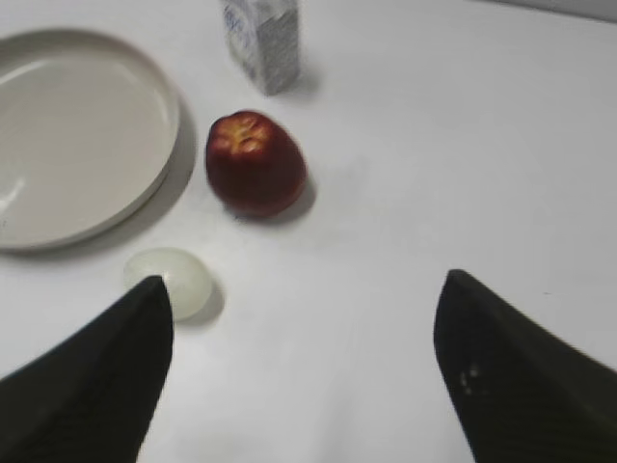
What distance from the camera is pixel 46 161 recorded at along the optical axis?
1.079 ft

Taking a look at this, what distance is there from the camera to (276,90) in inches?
14.35

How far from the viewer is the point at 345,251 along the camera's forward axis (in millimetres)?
305

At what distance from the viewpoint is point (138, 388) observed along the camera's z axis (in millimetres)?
100

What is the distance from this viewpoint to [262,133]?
0.897ft

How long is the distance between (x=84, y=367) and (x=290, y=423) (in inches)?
8.35

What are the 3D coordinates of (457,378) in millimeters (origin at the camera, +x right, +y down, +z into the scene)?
(33, 37, 108)

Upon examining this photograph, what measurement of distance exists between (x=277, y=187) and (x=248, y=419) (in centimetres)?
13.5

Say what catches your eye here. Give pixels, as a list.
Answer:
- plate [155, 174]
- egg [171, 279]

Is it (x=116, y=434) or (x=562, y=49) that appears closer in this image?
(x=116, y=434)

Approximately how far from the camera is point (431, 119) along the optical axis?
341 millimetres

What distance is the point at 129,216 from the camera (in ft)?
1.064

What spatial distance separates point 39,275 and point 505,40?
37.2 cm

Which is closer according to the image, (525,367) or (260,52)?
(525,367)

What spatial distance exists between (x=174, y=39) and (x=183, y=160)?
0.381 feet

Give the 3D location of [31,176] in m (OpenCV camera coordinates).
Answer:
(-0.190, -0.026, 0.325)

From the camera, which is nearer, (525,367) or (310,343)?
(525,367)

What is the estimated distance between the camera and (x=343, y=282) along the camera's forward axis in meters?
0.297
